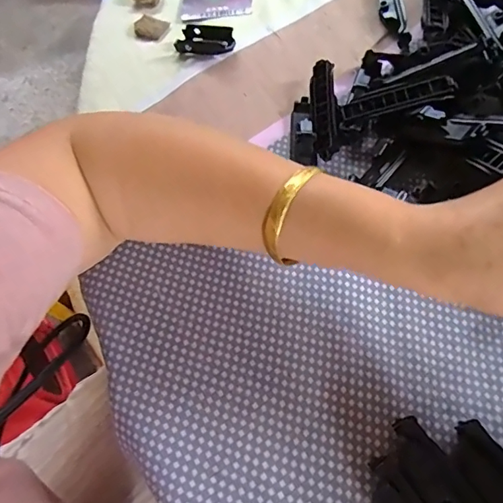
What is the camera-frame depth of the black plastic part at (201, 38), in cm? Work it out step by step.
Opposite edges: (174, 42), (235, 46)
Actual size parallel to the image plane ≈ 4.8 cm
Size in the image = √((235 - 174)² + (46 - 42)²) = 61 px
Focal length ≈ 480 px
Depth = focal length · actual size / size in the image = 480 · 4.8 / 61 = 37.8 cm
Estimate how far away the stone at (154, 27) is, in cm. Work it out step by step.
Opposite edges: (133, 27), (170, 27)
Actual size parallel to the image plane ≈ 3.1 cm
Size in the image = 170 - 133 = 37 px
Depth = focal length · actual size / size in the image = 480 · 3.1 / 37 = 40.2 cm
